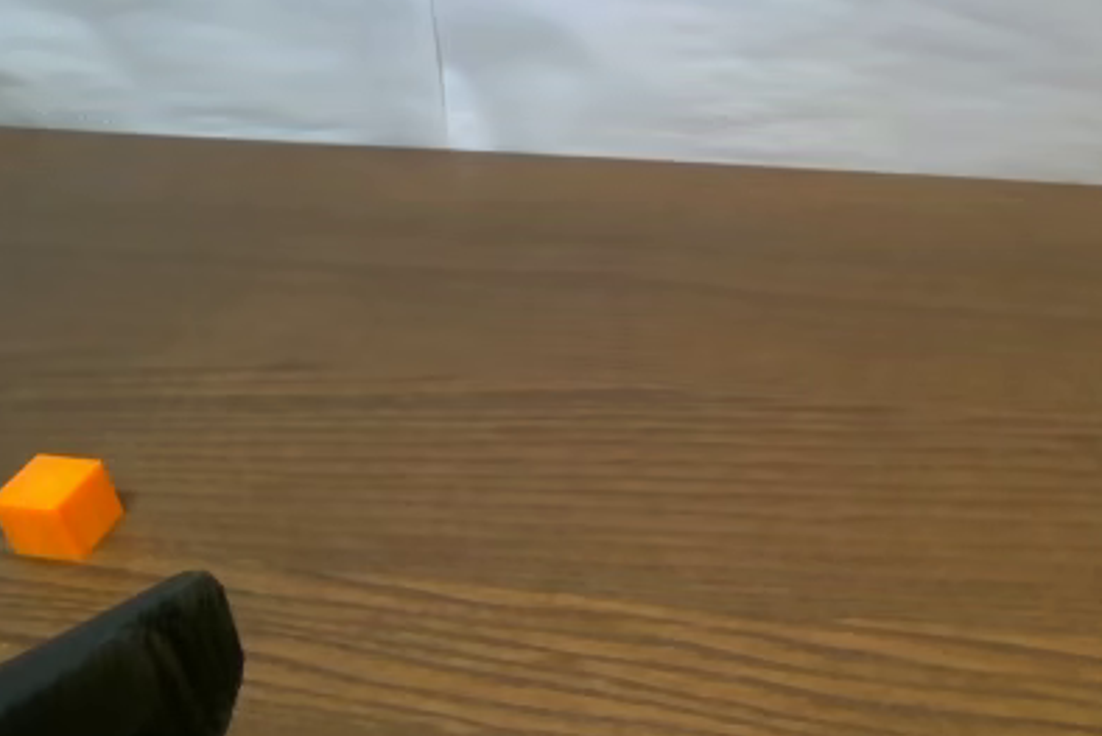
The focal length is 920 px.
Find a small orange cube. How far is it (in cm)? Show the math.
Pixel: (54, 507)
Edges: (14, 549), (103, 468)
Span in pixels = √((103 - 14)² + (549 - 468)²) = 120 px
Real span ≈ 4.2 cm
Depth = focal length · real span / span in pixels = 920 · 4.2 / 120 = 32.2 cm
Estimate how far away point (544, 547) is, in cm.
34.3
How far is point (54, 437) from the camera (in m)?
0.389
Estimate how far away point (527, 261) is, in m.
0.523
